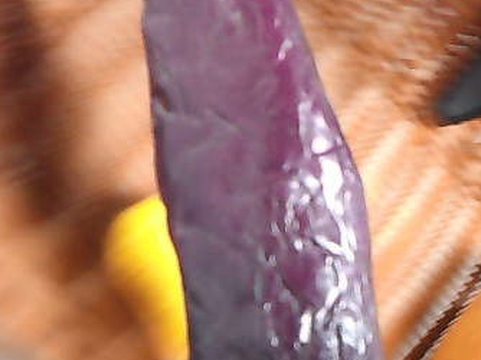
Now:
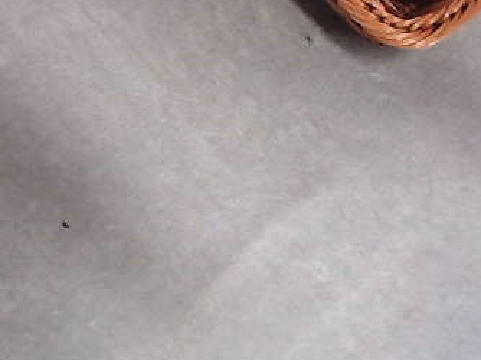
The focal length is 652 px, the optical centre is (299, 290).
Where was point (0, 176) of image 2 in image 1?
out of view
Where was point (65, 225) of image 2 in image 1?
out of view
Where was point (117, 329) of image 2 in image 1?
out of view
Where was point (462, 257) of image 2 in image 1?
out of view
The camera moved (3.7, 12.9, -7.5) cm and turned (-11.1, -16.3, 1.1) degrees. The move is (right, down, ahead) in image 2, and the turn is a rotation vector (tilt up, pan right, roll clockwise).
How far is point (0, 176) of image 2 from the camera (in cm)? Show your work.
In image 1: out of view, so can't triangulate
Depth by eye ~ 37.5 cm
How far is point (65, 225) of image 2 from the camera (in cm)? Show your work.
In image 1: out of view, so can't triangulate
Depth by eye ~ 37.6 cm
